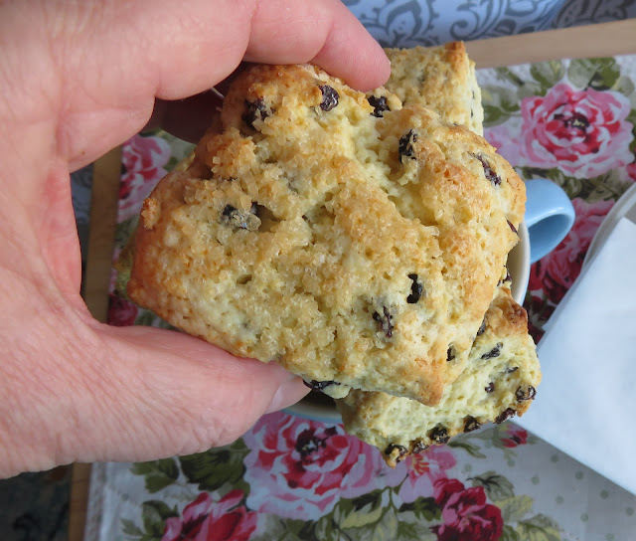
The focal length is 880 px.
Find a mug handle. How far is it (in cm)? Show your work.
Position in the image: (547, 216)
Endpoints: (545, 255), (547, 179)
Span in the image = √((547 − 545)² + (255 − 179)²) = 76 px
True span ≈ 2.3 cm
Distance from the camera = focal length × true span / span in the image = 880 × 2.3 / 76 = 26.6 cm
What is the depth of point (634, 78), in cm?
32.0
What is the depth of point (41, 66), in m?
0.190
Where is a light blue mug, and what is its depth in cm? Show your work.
Position in the image: (526, 252)
Endpoints: (309, 419), (569, 202)
Span in the image = √((569 − 309)² + (419 − 202)²) = 339 px
True span ≈ 10.0 cm
Distance from the camera = focal length × true span / span in the image = 880 × 10.0 / 339 = 26.0 cm
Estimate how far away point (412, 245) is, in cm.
19.7
